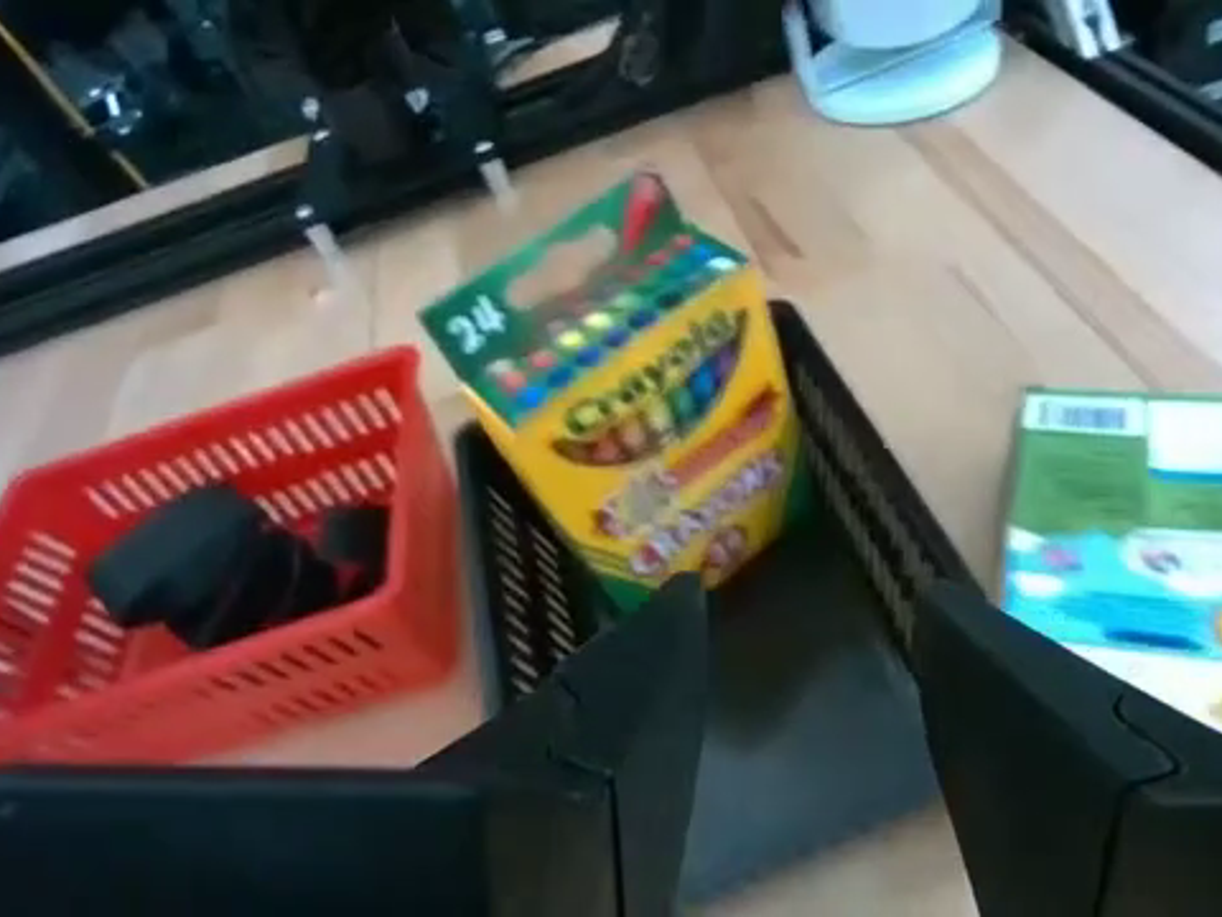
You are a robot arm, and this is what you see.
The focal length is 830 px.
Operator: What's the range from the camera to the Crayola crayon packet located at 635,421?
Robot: Around 7.8 in.
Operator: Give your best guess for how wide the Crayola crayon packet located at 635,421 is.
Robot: Around 2.9 in.
